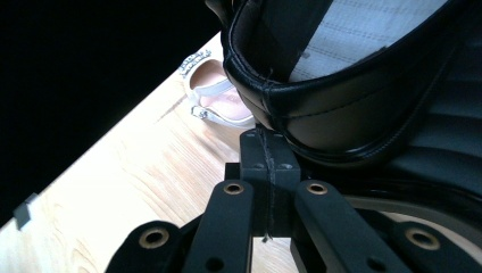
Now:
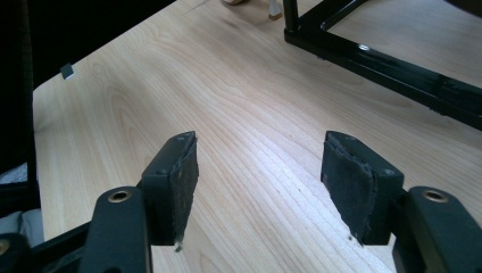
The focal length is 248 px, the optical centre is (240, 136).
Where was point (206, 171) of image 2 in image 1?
out of view
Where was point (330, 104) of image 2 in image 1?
out of view
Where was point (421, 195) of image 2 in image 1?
on the gripper
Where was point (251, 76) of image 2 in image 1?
hidden
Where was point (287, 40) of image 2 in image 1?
hidden
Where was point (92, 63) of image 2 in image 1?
[52, 203]
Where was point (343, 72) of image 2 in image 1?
hidden
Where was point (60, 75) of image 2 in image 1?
[15, 223]
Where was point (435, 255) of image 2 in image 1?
on the gripper
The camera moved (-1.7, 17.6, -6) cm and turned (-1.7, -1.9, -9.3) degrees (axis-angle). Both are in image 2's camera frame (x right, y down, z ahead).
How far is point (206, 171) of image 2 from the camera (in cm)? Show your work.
Same point in image 1: out of view, so can't triangulate
Depth ~ 24.2 cm
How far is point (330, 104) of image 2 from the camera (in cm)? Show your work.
Same point in image 1: out of view, so can't triangulate
Depth ~ 24.8 cm
